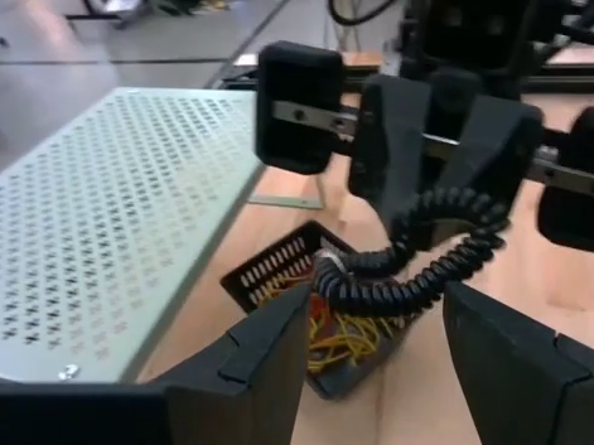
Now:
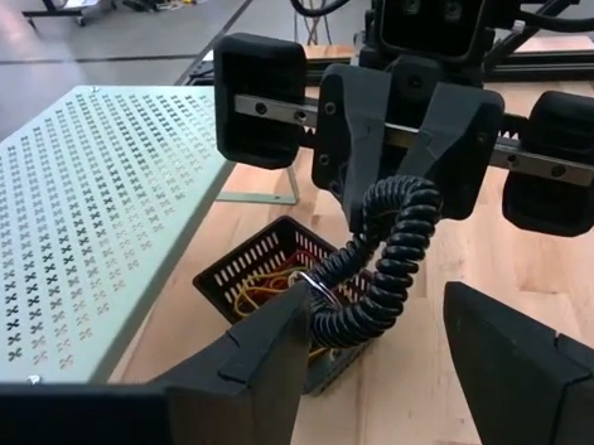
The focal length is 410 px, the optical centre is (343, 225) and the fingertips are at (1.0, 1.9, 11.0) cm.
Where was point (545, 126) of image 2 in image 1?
[585, 142]
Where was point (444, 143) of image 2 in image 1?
[482, 155]
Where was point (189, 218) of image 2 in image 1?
[221, 219]
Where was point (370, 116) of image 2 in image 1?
[408, 126]
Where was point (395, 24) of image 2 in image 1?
[436, 36]
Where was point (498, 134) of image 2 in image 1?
[537, 148]
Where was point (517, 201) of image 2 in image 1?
[553, 216]
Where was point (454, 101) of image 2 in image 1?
[493, 114]
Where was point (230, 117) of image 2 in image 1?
[268, 123]
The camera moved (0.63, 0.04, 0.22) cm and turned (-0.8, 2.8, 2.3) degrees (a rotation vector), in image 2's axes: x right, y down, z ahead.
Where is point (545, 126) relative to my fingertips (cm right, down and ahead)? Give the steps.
Same point in image 1: (585, 142)
Lens distortion: small, but the point shifts too little to triangulate reliably
Depth ≈ 17.4 cm
Right of the camera = (x − centre x) × depth ÷ focal length = (545 − 343) × 17.4 ÷ 410 = 8.6 cm
Down from the camera = (y − centre y) × depth ÷ focal length = (126 − 225) × 17.4 ÷ 410 = -4.2 cm
From the fingertips = (right, down, depth) − fingertips = (8.6, -4.2, 17.4) − (1.0, 1.9, 11.0) = (7.6, -6.1, 6.4) cm
If I closed now, would that point be between the fingertips? no
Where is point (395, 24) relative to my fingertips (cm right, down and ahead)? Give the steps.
Same point in image 1: (436, 36)
Lens distortion: small
With the camera's turn undone = (436, 36) rotated by (0.8, -2.8, -2.3) degrees = (408, 28)
Parallax in x = 408 − 395 = 13 px
Pixels from centre = 408 − 343 = 65 px
Depth = (focal length × move right − pixels from centre × move ahead) ÷ parallax = (410 × 0.63 − 65 × 0.22) ÷ 13 = (258.3 − 14.3) ÷ 13 = 244 ÷ 13 = 18.8 cm
Right of the camera = (x − centre x) × depth ÷ focal length = (395 − 343) × 18.8 ÷ 410 = 2.4 cm
Down from the camera = (y − centre y) × depth ÷ focal length = (24 − 225) × 18.8 ÷ 410 = -9.2 cm
From the fingertips = (right, down, depth) − fingertips = (2.4, -9.2, 18.8) − (1.0, 1.9, 11.0) = (1.4, -11.1, 7.8) cm
If I closed now, would that point be between the fingertips? no
